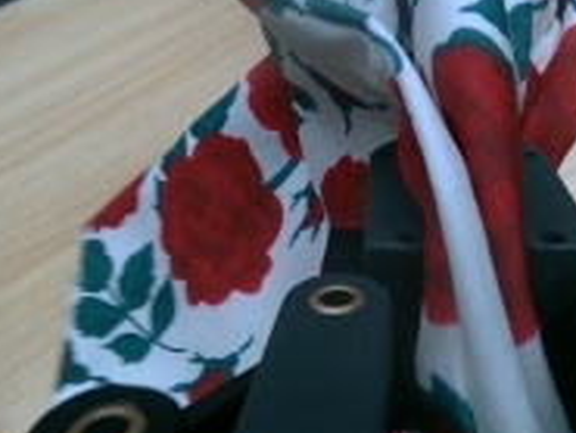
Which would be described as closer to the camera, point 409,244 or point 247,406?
point 247,406

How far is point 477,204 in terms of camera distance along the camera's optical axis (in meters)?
0.08

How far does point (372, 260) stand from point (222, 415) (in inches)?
0.96

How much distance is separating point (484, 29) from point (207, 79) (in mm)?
222

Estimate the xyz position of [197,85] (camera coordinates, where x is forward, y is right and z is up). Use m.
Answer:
(0.296, -0.038, 0.057)

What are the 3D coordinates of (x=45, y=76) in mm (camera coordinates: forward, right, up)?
(324, -110, 65)

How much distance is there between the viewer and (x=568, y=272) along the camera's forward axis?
77mm

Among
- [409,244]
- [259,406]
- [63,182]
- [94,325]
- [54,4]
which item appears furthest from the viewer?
[54,4]

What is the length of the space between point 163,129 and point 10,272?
7.6 cm

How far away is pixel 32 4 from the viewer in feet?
1.20

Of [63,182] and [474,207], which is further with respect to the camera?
[63,182]

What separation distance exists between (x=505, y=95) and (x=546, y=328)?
3.0 cm

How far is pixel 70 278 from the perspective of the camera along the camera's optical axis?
0.804ft

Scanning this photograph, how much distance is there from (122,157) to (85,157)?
0.02 m

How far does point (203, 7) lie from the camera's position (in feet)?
1.09

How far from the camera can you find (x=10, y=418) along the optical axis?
217 mm

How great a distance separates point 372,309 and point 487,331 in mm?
13

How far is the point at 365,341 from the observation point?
0.07 metres

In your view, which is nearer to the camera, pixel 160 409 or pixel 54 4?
pixel 160 409

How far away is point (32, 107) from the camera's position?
0.31 m

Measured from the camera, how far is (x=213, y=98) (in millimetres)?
289

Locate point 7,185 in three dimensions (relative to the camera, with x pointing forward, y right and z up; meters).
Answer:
(0.283, -0.108, 0.013)

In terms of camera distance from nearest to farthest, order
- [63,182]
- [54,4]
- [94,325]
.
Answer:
1. [94,325]
2. [63,182]
3. [54,4]
